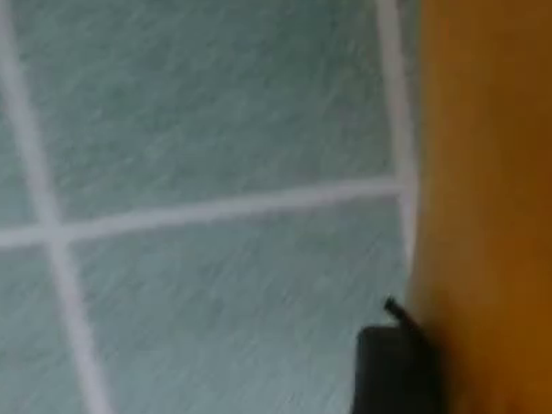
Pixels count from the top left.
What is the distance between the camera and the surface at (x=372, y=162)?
16 centimetres.

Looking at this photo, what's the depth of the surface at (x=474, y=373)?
10 centimetres.

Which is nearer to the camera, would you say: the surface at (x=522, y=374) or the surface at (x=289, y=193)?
The surface at (x=522, y=374).

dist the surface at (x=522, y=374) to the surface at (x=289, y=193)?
7 centimetres.

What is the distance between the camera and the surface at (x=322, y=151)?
16 centimetres.

